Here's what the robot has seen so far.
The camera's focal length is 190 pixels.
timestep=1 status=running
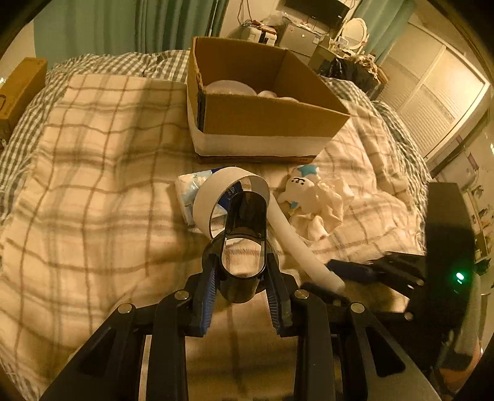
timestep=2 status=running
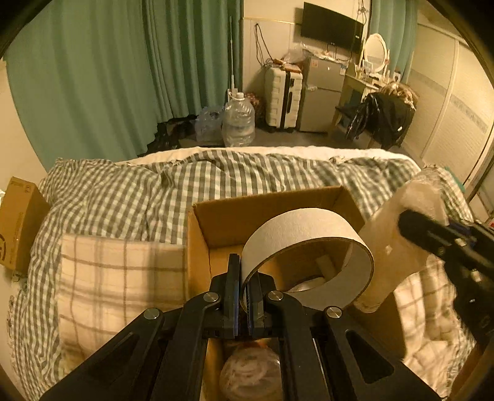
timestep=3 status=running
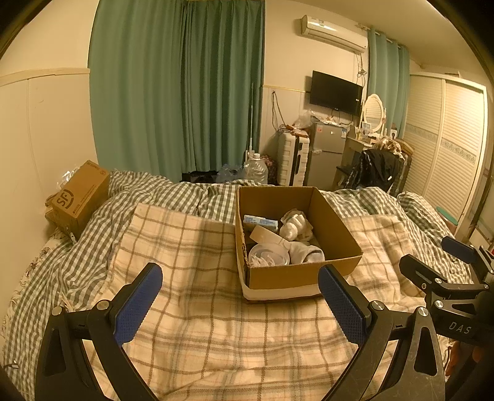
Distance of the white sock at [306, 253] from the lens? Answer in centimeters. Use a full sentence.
The white sock at [306, 253] lies at roughly 28.4 centimeters from the camera.
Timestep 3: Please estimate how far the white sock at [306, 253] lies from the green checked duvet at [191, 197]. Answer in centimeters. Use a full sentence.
distance from the white sock at [306, 253] to the green checked duvet at [191, 197] is roughly 35.5 centimeters
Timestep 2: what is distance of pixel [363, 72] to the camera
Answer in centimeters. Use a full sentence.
From where the picture was taken, pixel [363, 72] is about 126.8 centimeters away.
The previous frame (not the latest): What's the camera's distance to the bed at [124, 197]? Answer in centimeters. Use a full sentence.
The bed at [124, 197] has a depth from the camera of 30.5 centimeters.
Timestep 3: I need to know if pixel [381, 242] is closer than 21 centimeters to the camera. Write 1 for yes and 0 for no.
0
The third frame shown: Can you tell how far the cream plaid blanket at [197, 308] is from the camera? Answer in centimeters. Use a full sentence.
The distance between the camera and the cream plaid blanket at [197, 308] comes out to 26.8 centimeters.
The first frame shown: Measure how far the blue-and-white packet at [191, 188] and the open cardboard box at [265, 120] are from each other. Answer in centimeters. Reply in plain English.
Straight-line distance, the blue-and-white packet at [191, 188] to the open cardboard box at [265, 120]: 10.2 centimeters.
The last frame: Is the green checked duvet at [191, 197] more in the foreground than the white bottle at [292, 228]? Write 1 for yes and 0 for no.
0
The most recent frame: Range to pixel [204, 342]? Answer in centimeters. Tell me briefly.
From the lens, pixel [204, 342] is about 21.8 centimeters away.
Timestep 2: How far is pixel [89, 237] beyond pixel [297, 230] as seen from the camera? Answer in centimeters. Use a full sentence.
Pixel [89, 237] is farther from the camera than pixel [297, 230] by 14.1 centimeters.
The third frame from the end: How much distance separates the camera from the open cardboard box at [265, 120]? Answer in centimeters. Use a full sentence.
Along the camera's viewing axis, the open cardboard box at [265, 120] is 18.0 centimeters out.
